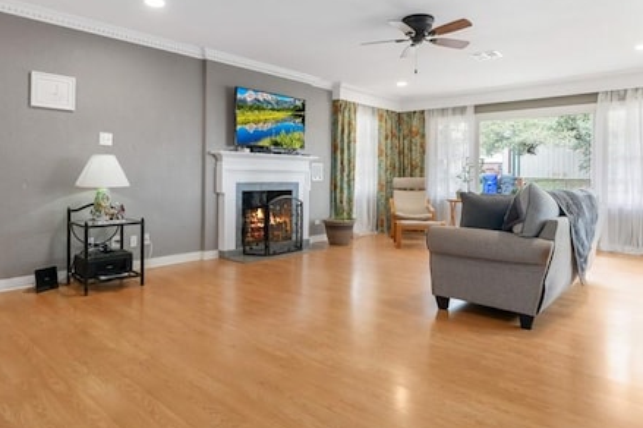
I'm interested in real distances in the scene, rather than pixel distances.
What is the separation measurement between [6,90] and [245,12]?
7.10 ft

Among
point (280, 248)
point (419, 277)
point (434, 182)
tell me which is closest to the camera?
point (419, 277)

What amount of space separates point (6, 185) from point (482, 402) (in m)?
3.93

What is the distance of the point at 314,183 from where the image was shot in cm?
686

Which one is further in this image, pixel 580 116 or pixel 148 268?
pixel 580 116

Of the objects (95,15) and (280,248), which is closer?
(95,15)

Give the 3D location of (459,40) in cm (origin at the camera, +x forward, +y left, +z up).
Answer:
(429, -135, 171)

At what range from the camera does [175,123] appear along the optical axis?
4900mm

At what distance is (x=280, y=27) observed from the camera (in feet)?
13.9

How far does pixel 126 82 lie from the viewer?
4441mm

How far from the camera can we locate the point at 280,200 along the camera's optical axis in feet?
19.5

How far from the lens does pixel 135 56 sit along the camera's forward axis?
14.7ft

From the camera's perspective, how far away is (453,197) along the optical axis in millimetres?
7960

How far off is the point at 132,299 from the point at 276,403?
81.0 inches

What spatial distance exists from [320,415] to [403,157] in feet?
23.0

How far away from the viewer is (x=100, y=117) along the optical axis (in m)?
4.27

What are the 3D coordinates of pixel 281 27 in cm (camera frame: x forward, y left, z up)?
(423, 39, 185)

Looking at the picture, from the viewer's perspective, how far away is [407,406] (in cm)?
213

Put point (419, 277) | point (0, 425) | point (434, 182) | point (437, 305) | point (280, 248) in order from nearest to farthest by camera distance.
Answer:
1. point (0, 425)
2. point (437, 305)
3. point (419, 277)
4. point (280, 248)
5. point (434, 182)

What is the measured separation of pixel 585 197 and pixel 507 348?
6.66 feet

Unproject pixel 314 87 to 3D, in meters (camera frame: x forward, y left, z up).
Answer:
(6.67, 0.12, 1.95)

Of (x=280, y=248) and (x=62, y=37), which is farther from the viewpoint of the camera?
(x=280, y=248)

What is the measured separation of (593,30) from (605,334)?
9.65 feet
